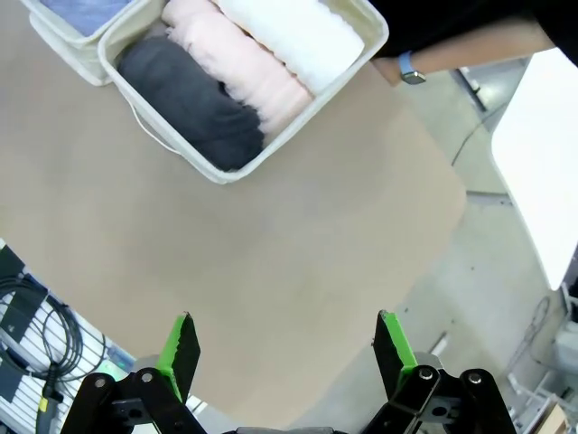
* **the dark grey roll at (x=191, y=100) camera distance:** 34 cm.
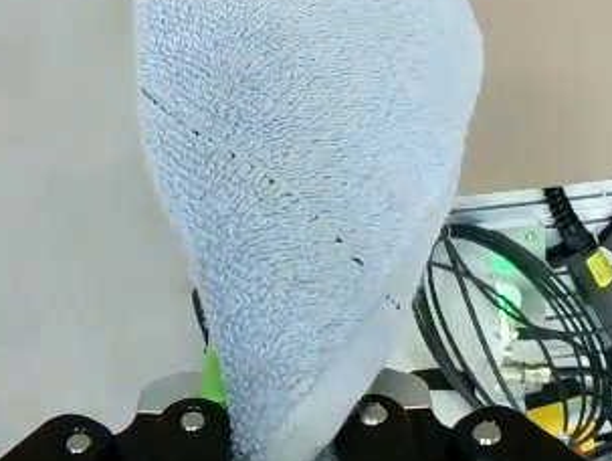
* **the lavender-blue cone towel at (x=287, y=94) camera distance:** 13 cm.
